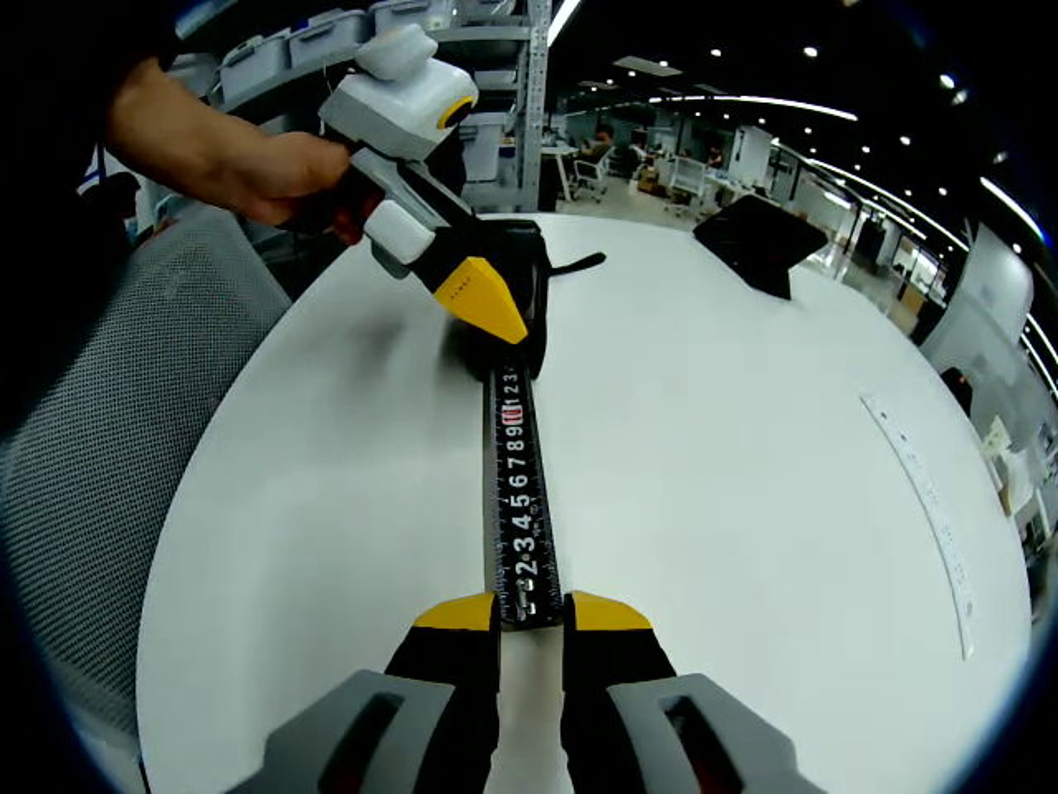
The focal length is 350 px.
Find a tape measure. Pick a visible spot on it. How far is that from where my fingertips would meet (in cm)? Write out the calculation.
Where the fingertips would meet: pixel (545, 580), depth ≈ 12.5 cm
Tape measure: pixel (526, 588), depth ≈ 11.1 cm
Forward = object depth − fingertip depth = 11.1 − 12.5 = -1.4 cm
Right of the fingertips ≈ -0.7 cm
Down from the fingertips ≈ -0.4 cm
Distance = √(forward² + right² + down²) = √((-1.4)² + (-0.7)² + (-0.4)²) = 1.6 cm
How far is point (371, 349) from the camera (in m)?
0.238
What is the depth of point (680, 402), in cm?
21.5
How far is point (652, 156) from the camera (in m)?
3.816
